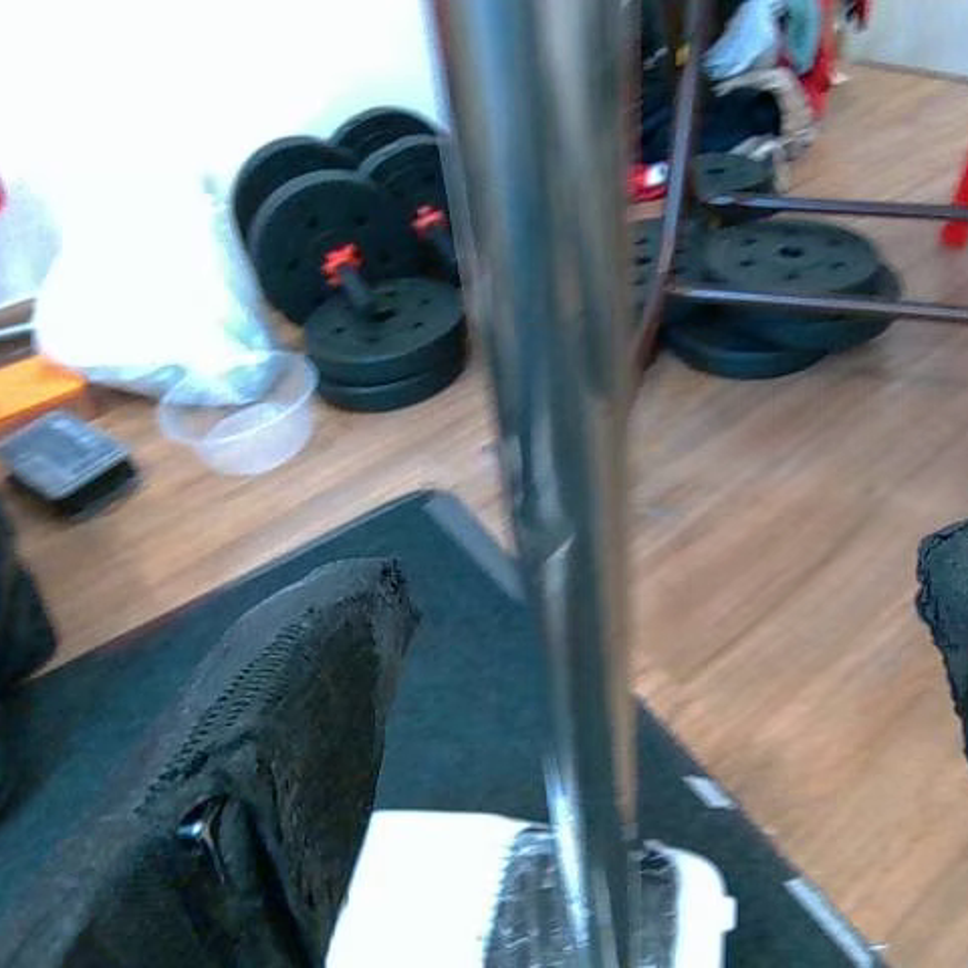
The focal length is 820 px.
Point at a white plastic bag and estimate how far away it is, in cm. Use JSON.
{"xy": [150, 303], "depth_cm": 96.4}
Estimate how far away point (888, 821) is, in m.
0.555
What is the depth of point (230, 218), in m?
1.084
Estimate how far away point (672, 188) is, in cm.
82.4
